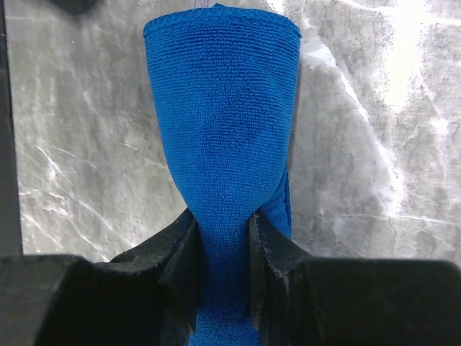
Q: whats the distance to the blue towel at [223, 63] from the gripper fingers
In metres, please.
A: 0.075
